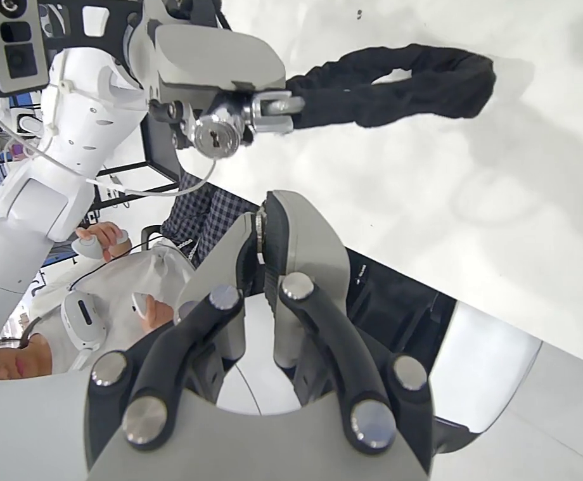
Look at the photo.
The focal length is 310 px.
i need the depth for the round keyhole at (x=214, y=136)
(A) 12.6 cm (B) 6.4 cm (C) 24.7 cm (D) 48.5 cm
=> (A) 12.6 cm
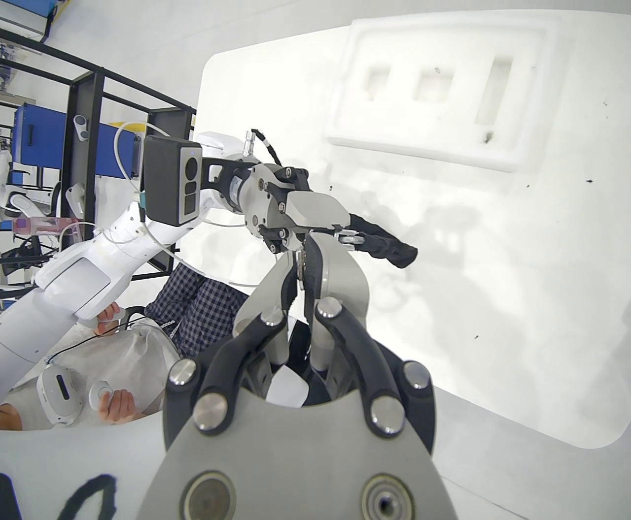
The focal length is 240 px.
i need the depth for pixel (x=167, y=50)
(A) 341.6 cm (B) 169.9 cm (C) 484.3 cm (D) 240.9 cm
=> (B) 169.9 cm
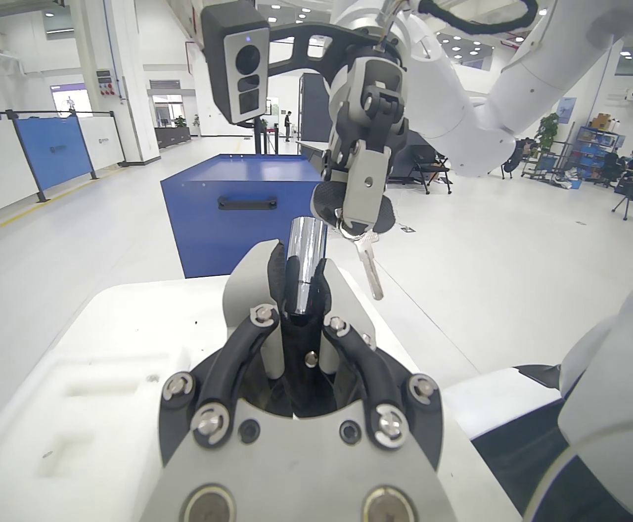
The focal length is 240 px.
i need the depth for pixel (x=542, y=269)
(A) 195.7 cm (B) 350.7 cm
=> (A) 195.7 cm
